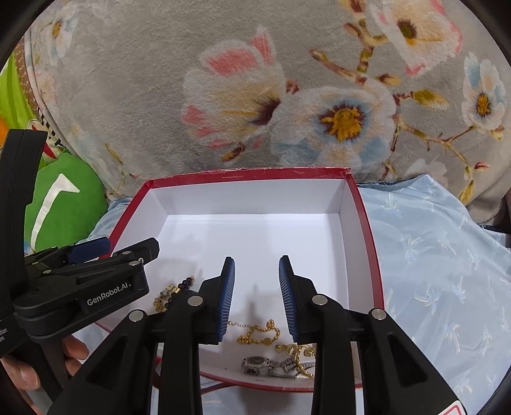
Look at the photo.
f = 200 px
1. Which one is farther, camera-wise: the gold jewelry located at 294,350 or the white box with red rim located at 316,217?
white box with red rim
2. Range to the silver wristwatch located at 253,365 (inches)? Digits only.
6.5
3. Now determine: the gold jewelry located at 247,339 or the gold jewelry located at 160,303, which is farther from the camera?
gold jewelry located at 160,303
